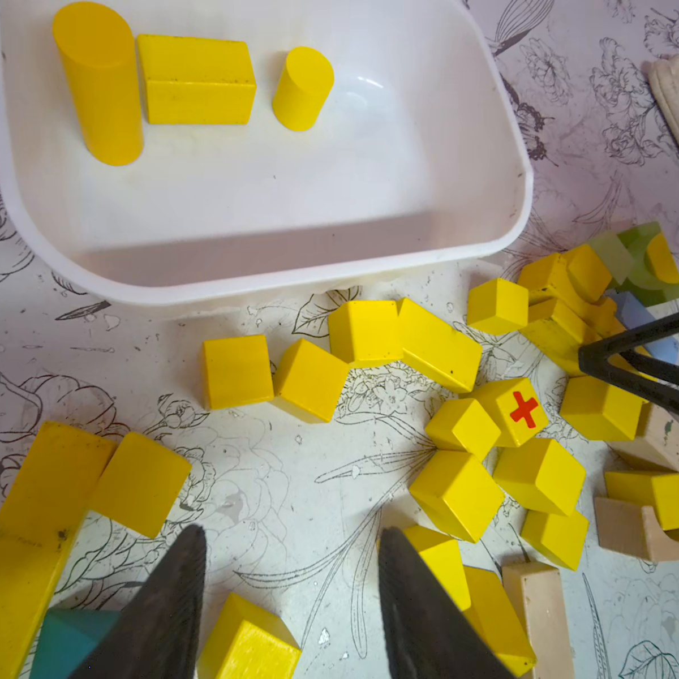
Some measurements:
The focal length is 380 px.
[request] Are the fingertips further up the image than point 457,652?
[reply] yes
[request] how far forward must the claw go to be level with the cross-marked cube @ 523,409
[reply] 11.3 centimeters
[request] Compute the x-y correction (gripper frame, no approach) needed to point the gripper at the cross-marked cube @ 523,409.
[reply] right by 13.1 centimeters, down by 4.7 centimeters
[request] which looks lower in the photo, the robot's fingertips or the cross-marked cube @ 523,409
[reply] the robot's fingertips
